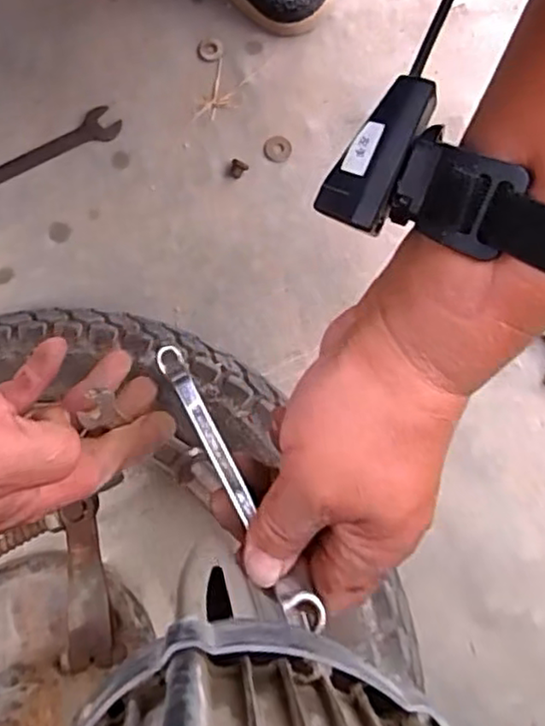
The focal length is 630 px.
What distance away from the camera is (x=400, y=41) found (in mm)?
516

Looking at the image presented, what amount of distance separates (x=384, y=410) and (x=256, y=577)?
100 mm

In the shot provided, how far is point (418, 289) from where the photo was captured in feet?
0.847

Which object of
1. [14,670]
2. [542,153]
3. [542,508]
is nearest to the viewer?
[542,153]

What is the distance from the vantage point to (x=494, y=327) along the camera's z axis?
24.9 cm

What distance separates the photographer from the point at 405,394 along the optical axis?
0.863ft

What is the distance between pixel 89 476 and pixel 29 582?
14.6cm

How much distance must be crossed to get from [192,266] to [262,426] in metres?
0.142

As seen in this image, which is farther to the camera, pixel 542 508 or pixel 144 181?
pixel 542 508

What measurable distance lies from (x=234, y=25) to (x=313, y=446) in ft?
1.263

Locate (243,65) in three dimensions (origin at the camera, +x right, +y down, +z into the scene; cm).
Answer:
(-2.2, -24.8, 49.0)

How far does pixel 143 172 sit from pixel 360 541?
1.067 feet

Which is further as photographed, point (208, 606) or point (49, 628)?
point (208, 606)

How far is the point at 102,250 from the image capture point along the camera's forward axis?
48.5 centimetres

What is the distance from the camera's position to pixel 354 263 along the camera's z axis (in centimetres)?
50.9

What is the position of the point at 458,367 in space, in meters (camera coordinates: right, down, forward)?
(0.067, -0.003, 0.260)

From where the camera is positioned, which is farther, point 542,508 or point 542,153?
point 542,508

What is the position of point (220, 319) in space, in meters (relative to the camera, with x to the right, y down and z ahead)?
(-0.043, -0.038, 0.509)

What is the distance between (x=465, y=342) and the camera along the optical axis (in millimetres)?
253

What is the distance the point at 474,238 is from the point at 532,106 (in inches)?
1.96

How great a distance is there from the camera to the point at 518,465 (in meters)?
0.542

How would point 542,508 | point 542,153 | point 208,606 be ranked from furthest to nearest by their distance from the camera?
point 542,508 → point 208,606 → point 542,153

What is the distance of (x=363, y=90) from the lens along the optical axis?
1.671 ft
